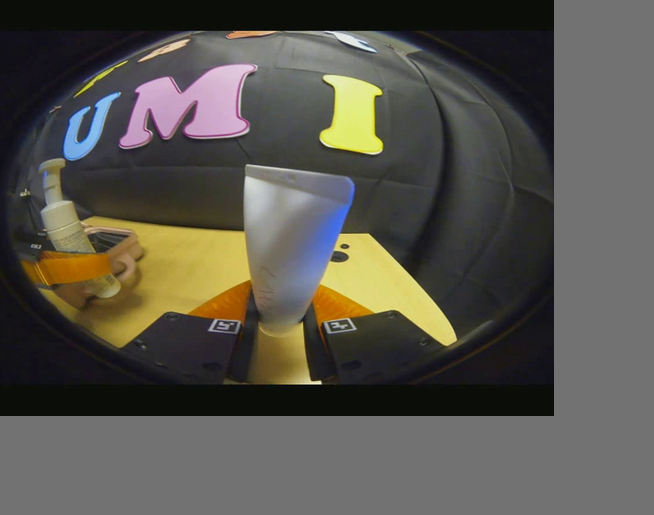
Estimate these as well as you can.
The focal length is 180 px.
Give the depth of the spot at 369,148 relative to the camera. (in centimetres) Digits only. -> 38
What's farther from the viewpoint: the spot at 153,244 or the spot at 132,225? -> spot at 132,225
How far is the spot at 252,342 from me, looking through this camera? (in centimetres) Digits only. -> 6
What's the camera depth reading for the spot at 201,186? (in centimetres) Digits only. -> 42
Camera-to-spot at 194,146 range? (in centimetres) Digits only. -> 36
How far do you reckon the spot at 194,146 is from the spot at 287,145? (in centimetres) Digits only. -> 22
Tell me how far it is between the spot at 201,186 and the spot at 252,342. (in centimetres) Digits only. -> 43
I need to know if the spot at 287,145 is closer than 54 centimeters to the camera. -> Yes
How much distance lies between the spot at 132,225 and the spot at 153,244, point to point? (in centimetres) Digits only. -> 22
